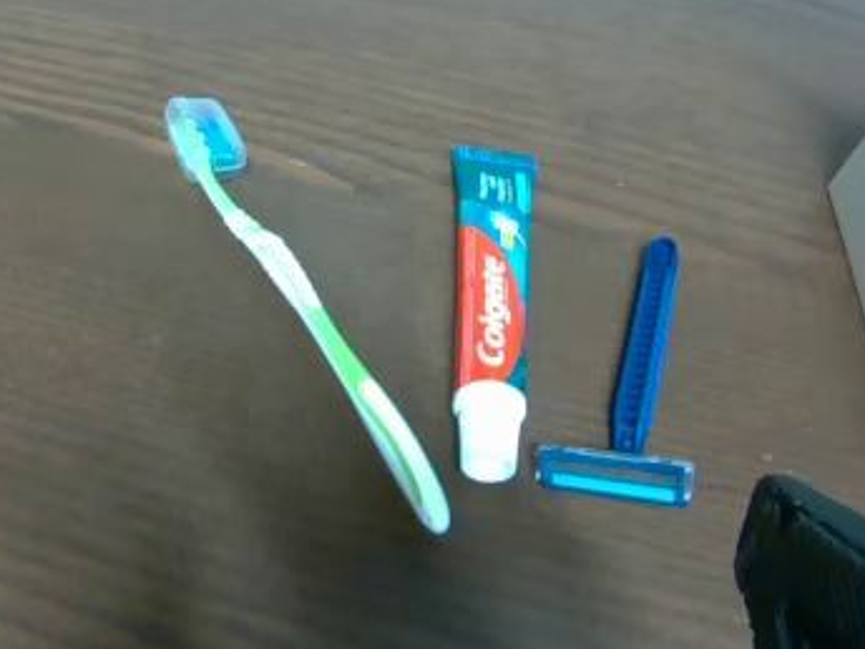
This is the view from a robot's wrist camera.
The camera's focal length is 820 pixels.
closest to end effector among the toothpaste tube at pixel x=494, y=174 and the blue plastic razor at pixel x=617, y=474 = blue plastic razor
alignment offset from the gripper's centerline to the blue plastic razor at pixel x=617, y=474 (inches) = 3.3 right, 3.8 down
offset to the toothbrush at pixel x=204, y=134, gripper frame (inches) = 2.0 left, 1.2 down, 9.1 forward
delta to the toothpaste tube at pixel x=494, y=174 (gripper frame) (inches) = 2.4 right, 1.8 down, 8.9 forward
